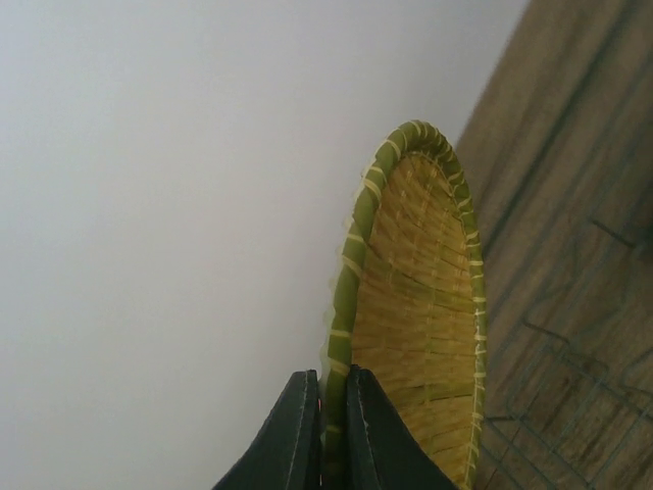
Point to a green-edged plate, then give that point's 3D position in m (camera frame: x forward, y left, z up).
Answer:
(418, 337), at (0.169, -0.037, -0.038)

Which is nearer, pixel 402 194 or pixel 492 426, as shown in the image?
pixel 402 194

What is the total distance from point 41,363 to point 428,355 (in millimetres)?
361

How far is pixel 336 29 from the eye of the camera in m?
0.362

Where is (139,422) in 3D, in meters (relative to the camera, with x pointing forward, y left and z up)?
(0.429, 0.207, -0.188)

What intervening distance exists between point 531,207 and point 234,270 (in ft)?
0.972

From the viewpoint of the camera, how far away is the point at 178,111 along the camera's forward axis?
0.330m

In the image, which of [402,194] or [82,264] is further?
[82,264]

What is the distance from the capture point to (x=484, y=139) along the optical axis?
0.442 m

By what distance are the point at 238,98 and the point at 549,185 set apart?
0.293 meters

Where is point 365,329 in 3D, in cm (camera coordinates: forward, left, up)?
(13.6, -1.2, -2.7)

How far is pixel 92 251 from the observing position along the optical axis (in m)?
0.342

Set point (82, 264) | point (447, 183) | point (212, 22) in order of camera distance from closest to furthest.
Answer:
point (447, 183), point (212, 22), point (82, 264)

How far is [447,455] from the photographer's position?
7.30 inches

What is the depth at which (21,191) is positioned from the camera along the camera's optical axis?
30.3cm

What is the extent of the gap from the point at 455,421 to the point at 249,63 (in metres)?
0.312

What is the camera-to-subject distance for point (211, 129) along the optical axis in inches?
13.69

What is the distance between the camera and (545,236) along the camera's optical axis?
356 mm
